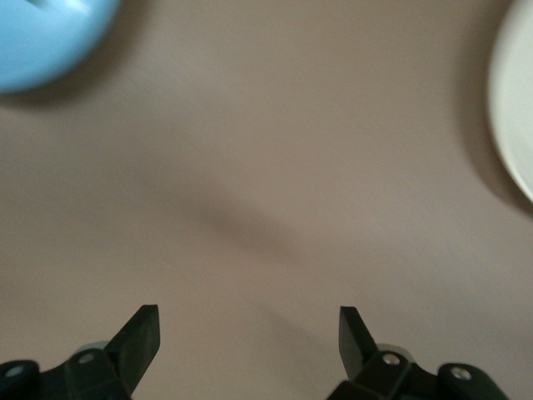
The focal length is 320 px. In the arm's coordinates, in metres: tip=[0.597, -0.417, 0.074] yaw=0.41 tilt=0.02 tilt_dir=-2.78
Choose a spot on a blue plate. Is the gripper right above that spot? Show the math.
Blue plate: at (47, 35)
Going straight down, the gripper lands at: (258, 276)
Gap right in the picture ≈ -0.142 m
Gap up in the picture ≈ 0.176 m
Picture right, in the arm's axes = (cos(yaw), sin(yaw)) = (cos(0.41), sin(0.41)) = (0.917, 0.399)
Picture up, in the arm's axes = (-sin(yaw), cos(yaw)) = (-0.399, 0.917)
Move = gap right · picture right + gap up · picture up = -0.142 · (0.917, 0.399) + 0.176 · (-0.399, 0.917) = (-0.200, 0.105) m
Target = tip + move = (0.597, -0.417) + (-0.200, 0.105) = (0.397, -0.312) m
Length of the move = √((-0.200)² + 0.105²) = 0.226 m
Lined up (within 0.02 m)? 0.226 ≥ 0.02, so no
